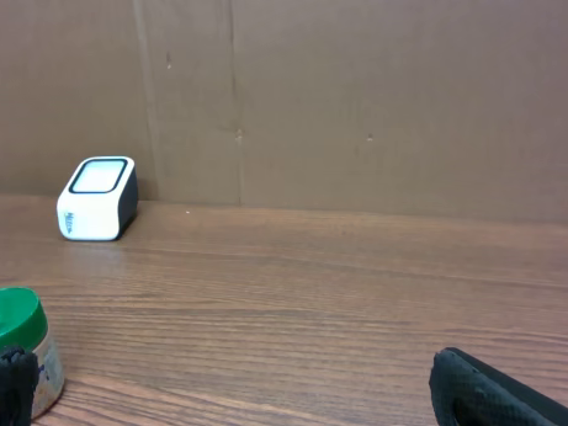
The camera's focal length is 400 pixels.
The distance from the camera to the white barcode scanner seen at (99, 198) is 549 mm.
The width of the white barcode scanner seen at (99, 198) is 110 mm.
